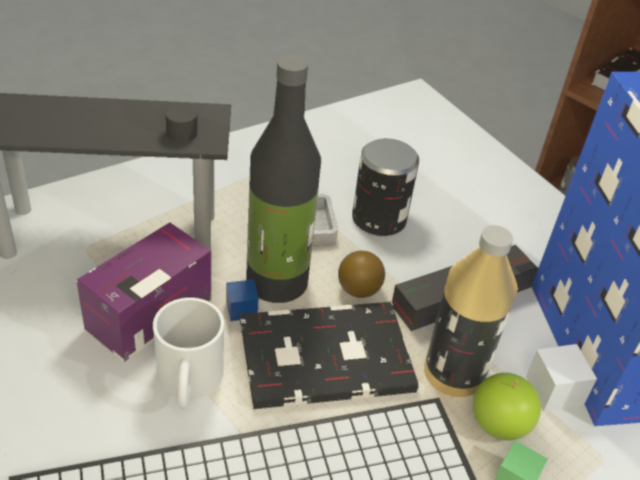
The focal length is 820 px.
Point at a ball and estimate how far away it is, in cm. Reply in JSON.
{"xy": [361, 274], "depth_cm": 94.4}
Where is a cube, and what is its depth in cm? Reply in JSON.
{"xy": [561, 377], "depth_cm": 85.8}
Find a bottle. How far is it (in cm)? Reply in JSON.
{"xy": [472, 316], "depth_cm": 80.1}
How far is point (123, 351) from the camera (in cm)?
87.0
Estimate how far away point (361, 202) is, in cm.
104.2
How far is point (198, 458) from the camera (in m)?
0.79
